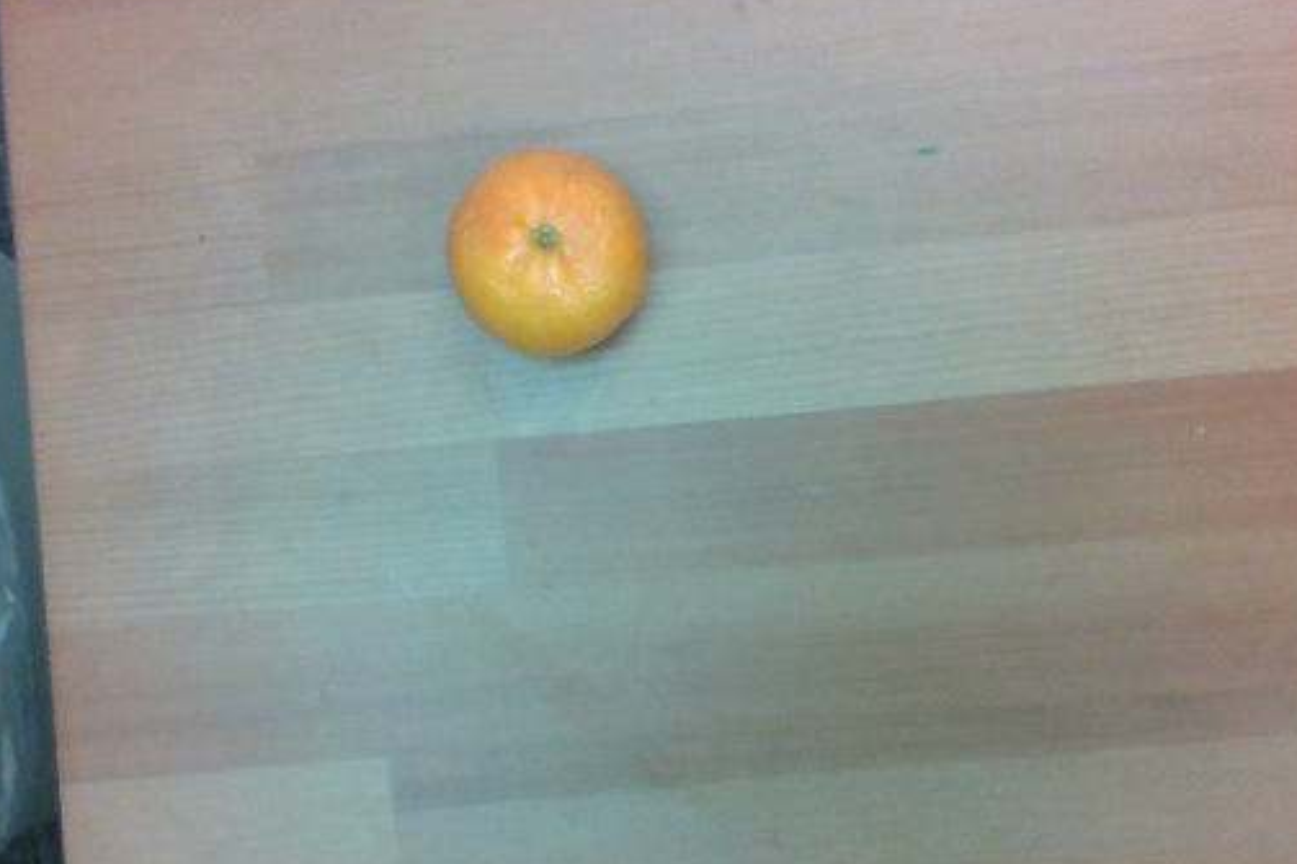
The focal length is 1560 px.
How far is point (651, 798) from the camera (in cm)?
42.6
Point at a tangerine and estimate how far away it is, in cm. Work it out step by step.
Pixel: (545, 254)
Edges: (546, 148), (546, 354)
Apparent span = 354 − 148 = 206 px
Real span ≈ 5.2 cm
Depth = focal length × real span ÷ apparent span = 1560 × 5.2 ÷ 206 = 39.4 cm
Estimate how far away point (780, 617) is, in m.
0.426
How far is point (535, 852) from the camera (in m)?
0.427
